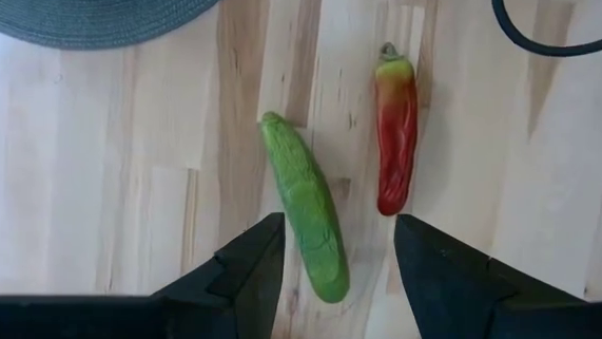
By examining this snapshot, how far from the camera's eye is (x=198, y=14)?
11.59 inches

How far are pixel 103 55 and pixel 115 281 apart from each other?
20.2cm

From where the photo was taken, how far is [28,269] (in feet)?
1.05

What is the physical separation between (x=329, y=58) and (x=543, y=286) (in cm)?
25.9

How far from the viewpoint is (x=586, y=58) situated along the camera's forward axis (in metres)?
0.28

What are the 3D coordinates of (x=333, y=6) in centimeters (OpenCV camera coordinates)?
(2.8, -13.7, 28.8)

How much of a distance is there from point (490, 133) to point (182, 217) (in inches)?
11.03

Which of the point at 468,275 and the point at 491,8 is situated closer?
the point at 468,275

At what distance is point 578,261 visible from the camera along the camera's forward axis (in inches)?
11.43

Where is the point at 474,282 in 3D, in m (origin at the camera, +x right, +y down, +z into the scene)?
(0.033, 0.021, 0.063)

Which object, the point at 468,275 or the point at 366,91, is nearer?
the point at 468,275

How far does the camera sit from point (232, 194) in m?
0.31

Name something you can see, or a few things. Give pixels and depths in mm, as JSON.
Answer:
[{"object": "cucumber", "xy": [305, 204], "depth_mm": 269}, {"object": "chilli", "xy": [394, 128], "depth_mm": 262}]

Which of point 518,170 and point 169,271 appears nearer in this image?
point 518,170

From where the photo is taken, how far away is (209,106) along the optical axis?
0.30 meters

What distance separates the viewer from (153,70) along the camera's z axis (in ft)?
0.99

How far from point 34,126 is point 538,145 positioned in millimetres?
443

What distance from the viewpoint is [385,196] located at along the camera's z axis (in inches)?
10.83
